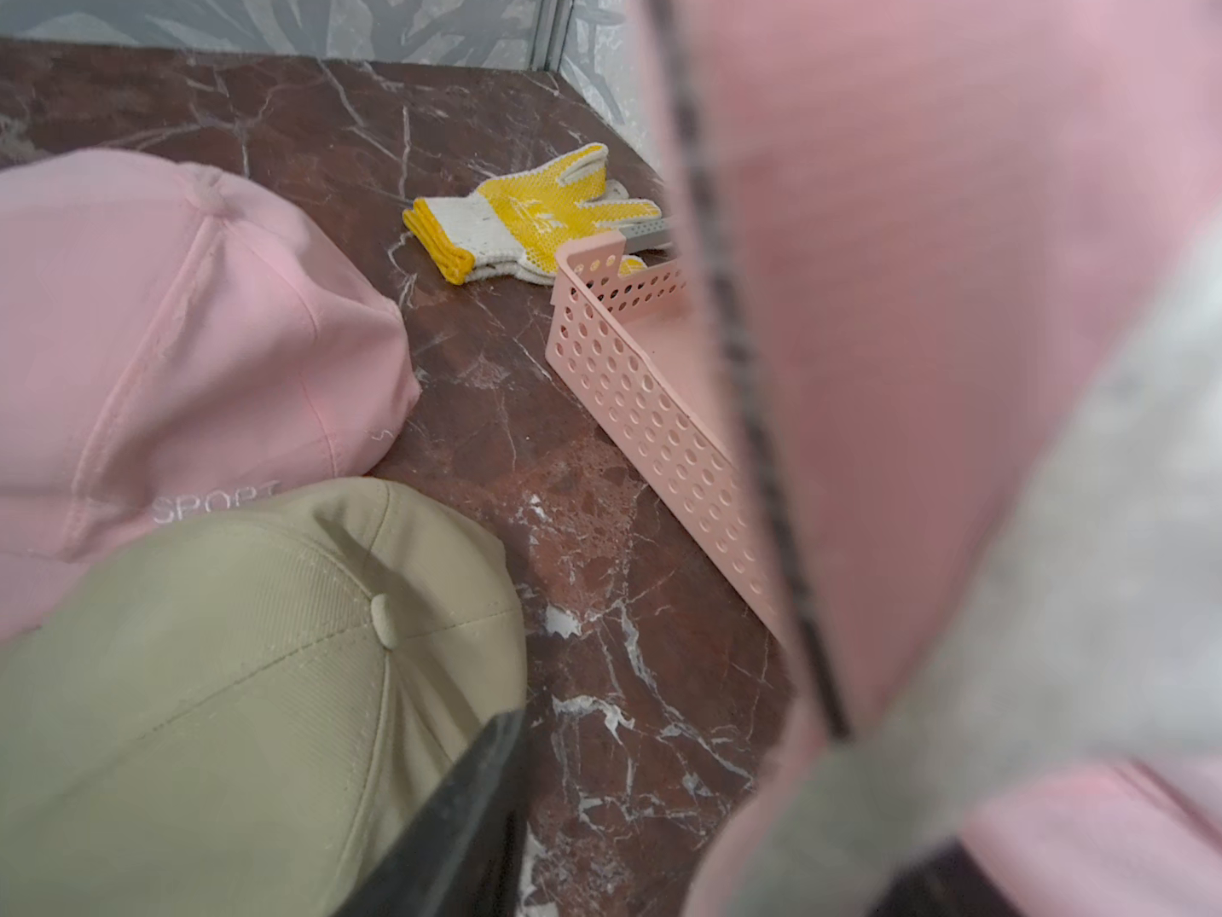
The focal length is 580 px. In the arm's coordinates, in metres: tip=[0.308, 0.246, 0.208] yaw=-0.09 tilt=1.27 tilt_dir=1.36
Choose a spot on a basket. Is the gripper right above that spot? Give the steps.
Basket: pixel (631, 356)
Spot straight below the gripper: (494, 901)
Offset right in the image ≈ 0.017 m
Offset up in the image ≈ 0.229 m
Image right, in the arm's axes = (cos(yaw), sin(yaw)) = (cos(-0.09), sin(-0.09)) = (0.996, -0.090)
Image up, in the arm's axes = (-sin(yaw), cos(yaw)) = (0.090, 0.996)
Move = offset right × image right + offset up × image up = 0.017 × (0.996, -0.090) + 0.229 × (0.090, 0.996) = (0.038, 0.227) m
Target = tip + move = (0.308, 0.246) + (0.038, 0.227) = (0.346, 0.473) m
Distance to move = √(0.038² + 0.227²) = 0.230 m
Lined up (within 0.02 m)? 0.230 ≥ 0.02, so no
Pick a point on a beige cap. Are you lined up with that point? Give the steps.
Beige cap: pixel (199, 748)
Spot straight below the gripper: (494, 901)
Offset right in the image ≈ -0.093 m
Offset up in the image ≈ 0.013 m
Image right, in the arm's axes = (cos(yaw), sin(yaw)) = (cos(-0.09), sin(-0.09)) = (0.996, -0.090)
Image up, in the arm's axes = (-sin(yaw), cos(yaw)) = (0.090, 0.996)
Move = offset right × image right + offset up × image up = -0.093 × (0.996, -0.090) + 0.013 × (0.090, 0.996) = (-0.091, 0.021) m
Target = tip + move = (0.308, 0.246) + (-0.091, 0.021) = (0.217, 0.267) m
Distance to move = √((-0.091)² + 0.021²) = 0.093 m
Lined up (within 0.02 m)? 0.093 ≥ 0.02, so no
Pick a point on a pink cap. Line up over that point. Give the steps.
Pink cap: pixel (141, 360)
Spot straight below the gripper: (494, 901)
Offset right in the image ≈ -0.167 m
Offset up in the image ≈ 0.122 m
Image right, in the arm's axes = (cos(yaw), sin(yaw)) = (cos(-0.09), sin(-0.09)) = (0.996, -0.090)
Image up, in the arm's axes = (-sin(yaw), cos(yaw)) = (0.090, 0.996)
Move = offset right × image right + offset up × image up = -0.167 × (0.996, -0.090) + 0.122 × (0.090, 0.996) = (-0.155, 0.137) m
Target = tip + move = (0.308, 0.246) + (-0.155, 0.137) = (0.153, 0.383) m
Distance to move = √((-0.155)² + 0.137²) = 0.207 m
Lined up already (within 0.02 m)? 0.207 ≥ 0.02, so no
